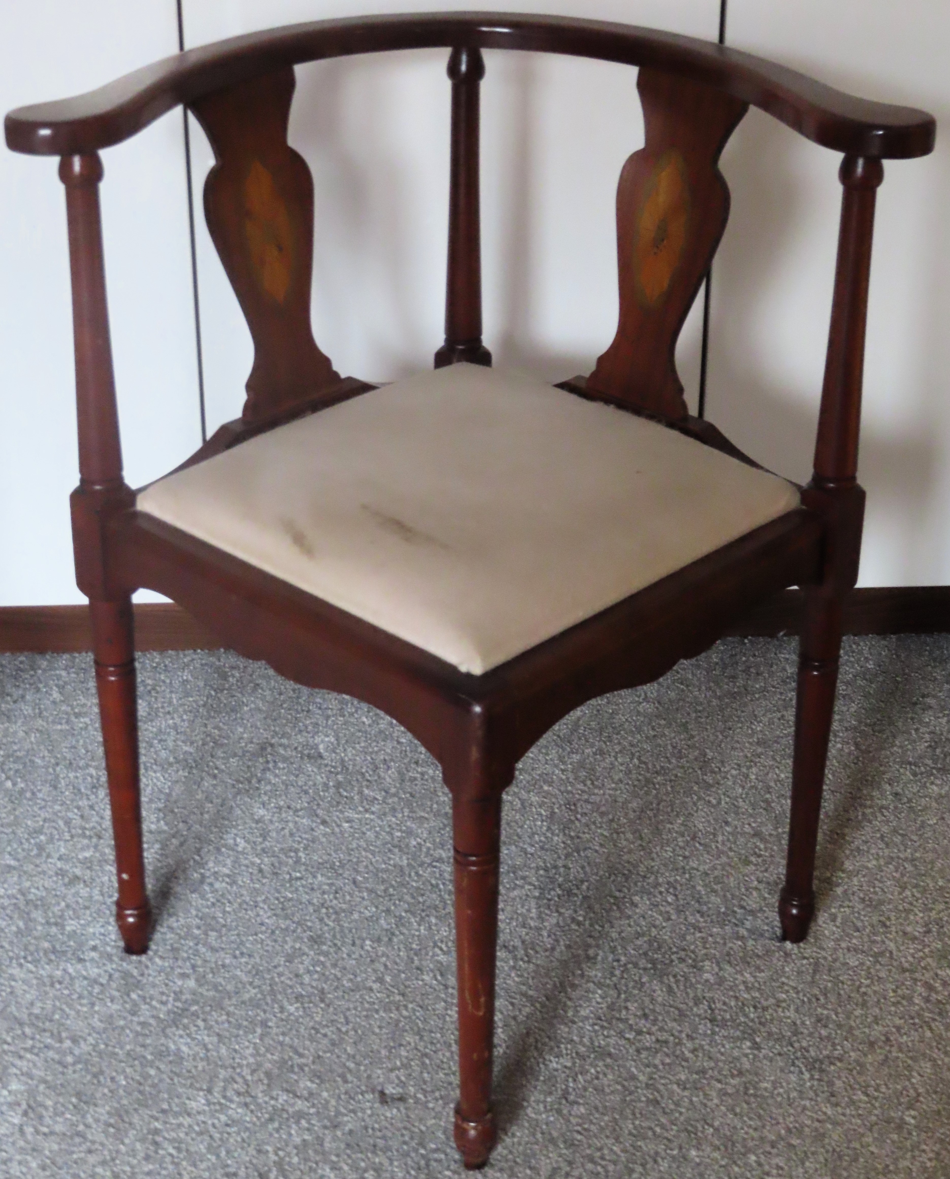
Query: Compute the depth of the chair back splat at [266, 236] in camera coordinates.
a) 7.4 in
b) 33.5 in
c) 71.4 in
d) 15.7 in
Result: c
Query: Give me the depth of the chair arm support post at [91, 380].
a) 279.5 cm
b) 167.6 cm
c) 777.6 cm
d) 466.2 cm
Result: b
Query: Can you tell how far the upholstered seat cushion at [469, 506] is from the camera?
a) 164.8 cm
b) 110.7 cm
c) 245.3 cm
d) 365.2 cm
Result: a
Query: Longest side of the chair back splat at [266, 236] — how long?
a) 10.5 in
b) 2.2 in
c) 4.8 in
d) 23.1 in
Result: a
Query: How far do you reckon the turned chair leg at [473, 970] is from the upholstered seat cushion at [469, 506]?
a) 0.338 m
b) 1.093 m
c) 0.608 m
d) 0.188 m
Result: a
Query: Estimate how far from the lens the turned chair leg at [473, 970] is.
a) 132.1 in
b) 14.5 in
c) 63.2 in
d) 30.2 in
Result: c
